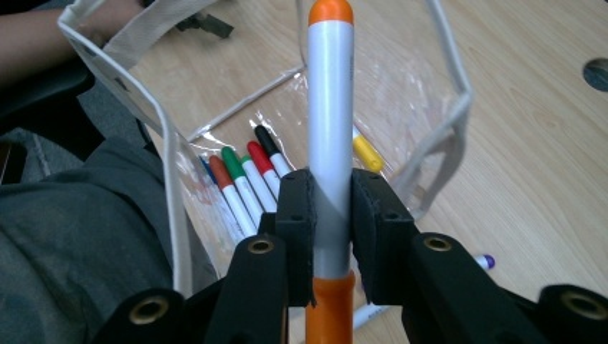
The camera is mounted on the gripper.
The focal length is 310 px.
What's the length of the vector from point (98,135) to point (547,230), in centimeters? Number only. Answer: 70.0
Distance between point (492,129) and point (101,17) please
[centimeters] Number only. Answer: 51.9
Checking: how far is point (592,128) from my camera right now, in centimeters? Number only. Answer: 35.6
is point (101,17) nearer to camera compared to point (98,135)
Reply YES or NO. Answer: YES
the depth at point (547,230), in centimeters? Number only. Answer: 32.5
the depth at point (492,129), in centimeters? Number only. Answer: 36.5
